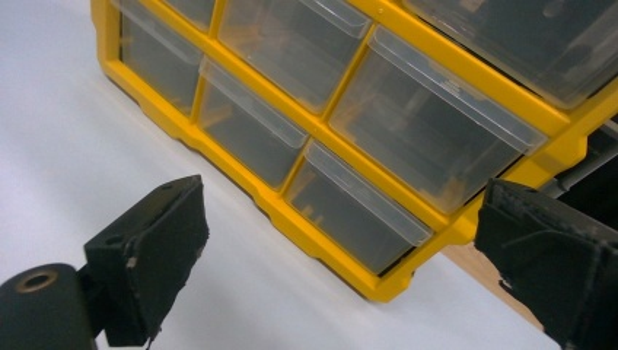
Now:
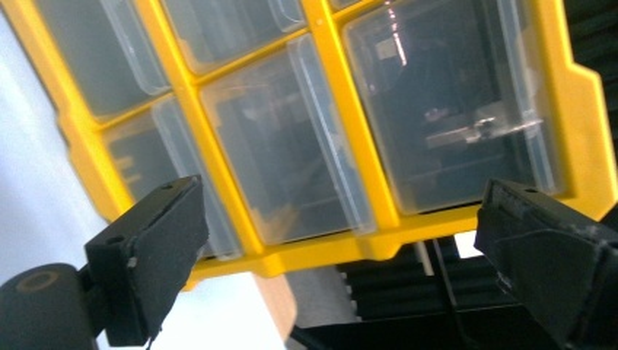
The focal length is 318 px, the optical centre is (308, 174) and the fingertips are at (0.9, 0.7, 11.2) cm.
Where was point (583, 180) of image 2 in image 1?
out of view
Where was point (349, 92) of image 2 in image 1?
[439, 42]
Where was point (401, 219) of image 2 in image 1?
[570, 114]
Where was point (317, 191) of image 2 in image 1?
[470, 151]
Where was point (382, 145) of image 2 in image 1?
[501, 63]
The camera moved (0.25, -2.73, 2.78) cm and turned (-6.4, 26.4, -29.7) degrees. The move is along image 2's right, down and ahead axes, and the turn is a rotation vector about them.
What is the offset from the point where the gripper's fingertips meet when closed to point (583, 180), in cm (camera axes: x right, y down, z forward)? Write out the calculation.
Same point in image 1: out of view, so can't triangulate
Depth by eye ≈ 14.5 cm
Right of the camera ≈ 12.7 cm
Down from the camera ≈ 0.3 cm
From the fingertips = (right, down, depth) − fingertips = (12.7, 0.3, 14.5) − (0.9, 0.7, 11.2) = (11.8, -0.4, 3.3) cm
Between the fingers? no
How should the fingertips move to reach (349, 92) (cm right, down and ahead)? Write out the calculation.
Same point in image 1: (439, 42)
Lens distortion: small
Corrected for the turn = (439, 42) rotated by (6.4, -26.4, 29.7) degrees = (346, 59)
Shift in y = 59 − 92 = -33 px
Pixels from centre = 59 − 174 = -115 px
Depth = (focal length × move down − pixels from centre × move ahead) / shift = (318 × (-2.73) − (-115) × 2.78) / (-33) = (-868.14 − (-319.7)) / (-33) = -548.44 / (-33) = 16.6 cm
Right of the camera = (x − centre x) × depth / focal length = (349 − 308) × 16.6 / 318 = 2.1 cm
Down from the camera = (y − centre y) × depth / focal length = (92 − 174) × 16.6 / 318 = -4.3 cm
From the fingertips = (right, down, depth) − fingertips = (2.1, -4.3, 16.6) − (0.9, 0.7, 11.2) = (1.2, -5.0, 5.4) cm
Between the fingers? no
